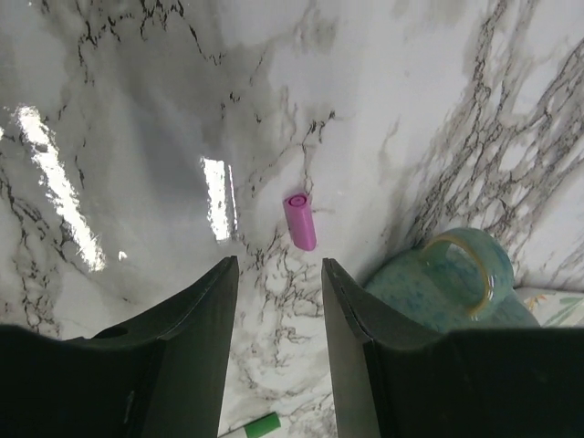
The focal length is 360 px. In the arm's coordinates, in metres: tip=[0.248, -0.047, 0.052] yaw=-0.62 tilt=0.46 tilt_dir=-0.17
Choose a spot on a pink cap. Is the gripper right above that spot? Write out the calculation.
Pink cap: pixel (297, 205)
Spot straight below the gripper: (249, 216)
Error right in the picture ≈ 0.023 m
Error up in the picture ≈ 0.004 m
Picture right, in the arm's axes = (cos(yaw), sin(yaw)) = (cos(-0.62), sin(-0.62)) = (0.814, -0.581)
Picture up, in the arm's axes = (-sin(yaw), cos(yaw)) = (0.581, 0.814)
Move = error right × picture right + error up × picture up = 0.023 × (0.814, -0.581) + 0.004 × (0.581, 0.814) = (0.021, -0.010) m
New position = tip + move = (0.248, -0.047) + (0.021, -0.010) = (0.269, -0.057) m
Length of the move = √(0.021² + (-0.010)²) = 0.023 m
Lined up (within 0.02 m)? 0.023 ≥ 0.02, so no
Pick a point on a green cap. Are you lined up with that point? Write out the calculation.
Green cap: pixel (268, 423)
Spot straight below the gripper: (249, 216)
Error right in the picture ≈ -0.005 m (measured parallel to the ground, though from here the point appears right of the landing spot)
Error up in the picture ≈ -0.220 m
Picture right, in the arm's axes = (cos(yaw), sin(yaw)) = (cos(-0.62), sin(-0.62)) = (0.814, -0.581)
Picture up, in the arm's axes = (-sin(yaw), cos(yaw)) = (0.581, 0.814)
Move = error right × picture right + error up × picture up = -0.005 × (0.814, -0.581) + (-0.220) × (0.581, 0.814) = (-0.132, -0.176) m
New position = tip + move = (0.248, -0.047) + (-0.132, -0.176) = (0.116, -0.223) m
Length of the move = √((-0.132)² + (-0.176)²) = 0.220 m
Lined up (within 0.02 m)? 0.220 ≥ 0.02, so no
